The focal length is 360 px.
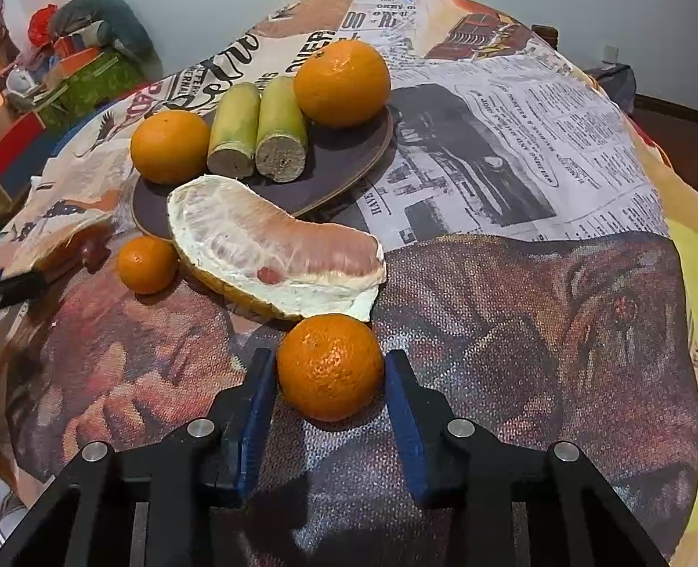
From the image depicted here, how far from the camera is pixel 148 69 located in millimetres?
1349

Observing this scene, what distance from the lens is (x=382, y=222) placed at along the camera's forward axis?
0.179 m

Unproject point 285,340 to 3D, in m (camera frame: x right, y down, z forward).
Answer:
(-0.022, 0.020, 0.122)

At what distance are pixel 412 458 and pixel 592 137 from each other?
28.1 centimetres

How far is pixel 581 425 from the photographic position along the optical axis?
0.117m

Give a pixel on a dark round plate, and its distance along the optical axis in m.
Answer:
[343, 168], 0.210 m

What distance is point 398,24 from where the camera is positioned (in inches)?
17.39

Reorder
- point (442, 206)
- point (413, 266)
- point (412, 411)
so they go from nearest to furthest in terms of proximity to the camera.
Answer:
point (412, 411) < point (413, 266) < point (442, 206)

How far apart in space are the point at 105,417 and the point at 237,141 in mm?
177

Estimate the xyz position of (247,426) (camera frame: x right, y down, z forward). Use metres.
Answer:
(-0.024, 0.034, 0.078)

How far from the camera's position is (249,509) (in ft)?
0.335

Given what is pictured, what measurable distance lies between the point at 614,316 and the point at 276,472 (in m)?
0.168

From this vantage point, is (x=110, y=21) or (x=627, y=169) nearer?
(x=627, y=169)

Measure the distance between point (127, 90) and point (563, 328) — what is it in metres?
1.844

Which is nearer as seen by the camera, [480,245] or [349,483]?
[349,483]

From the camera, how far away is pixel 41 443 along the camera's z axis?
0.389 feet

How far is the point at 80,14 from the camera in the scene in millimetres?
914

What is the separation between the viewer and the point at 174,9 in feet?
3.652

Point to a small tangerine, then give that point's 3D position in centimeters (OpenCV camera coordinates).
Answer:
(330,367), at (-0.6, 2.6, 10.9)

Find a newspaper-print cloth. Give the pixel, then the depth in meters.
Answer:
(512, 133), 0.223 meters
